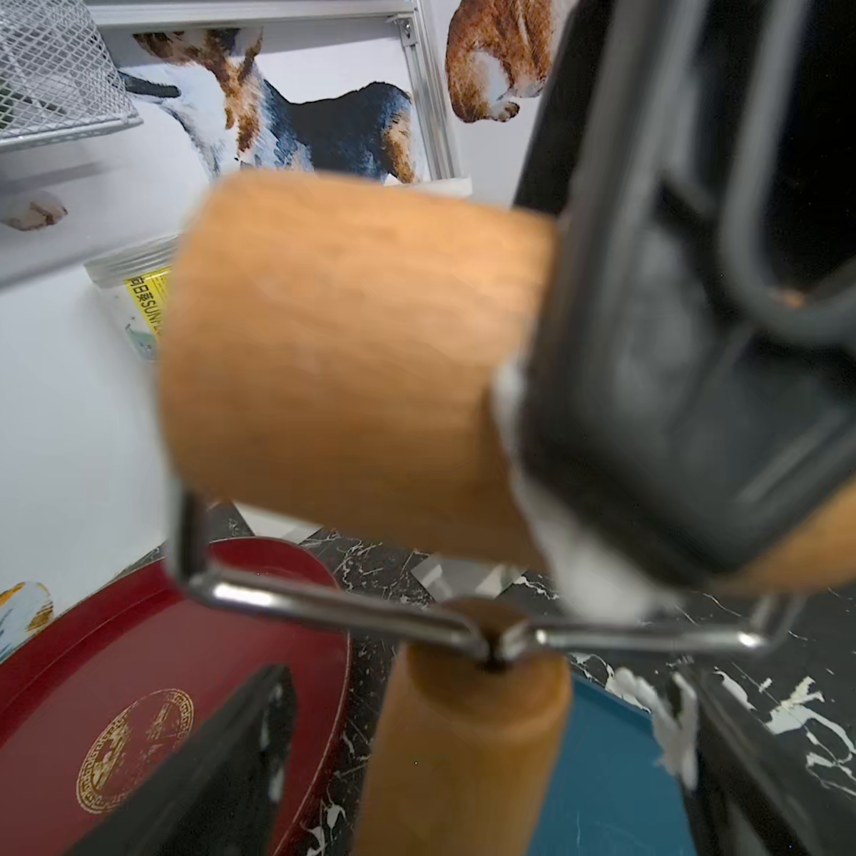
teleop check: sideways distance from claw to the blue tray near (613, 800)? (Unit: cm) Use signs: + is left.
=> -6.5
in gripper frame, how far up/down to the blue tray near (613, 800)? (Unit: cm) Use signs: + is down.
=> 17.7
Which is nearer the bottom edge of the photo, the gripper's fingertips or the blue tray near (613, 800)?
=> the blue tray near (613, 800)
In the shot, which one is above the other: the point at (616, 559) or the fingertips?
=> the point at (616, 559)
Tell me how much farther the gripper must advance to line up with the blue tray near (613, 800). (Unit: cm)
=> 6.9
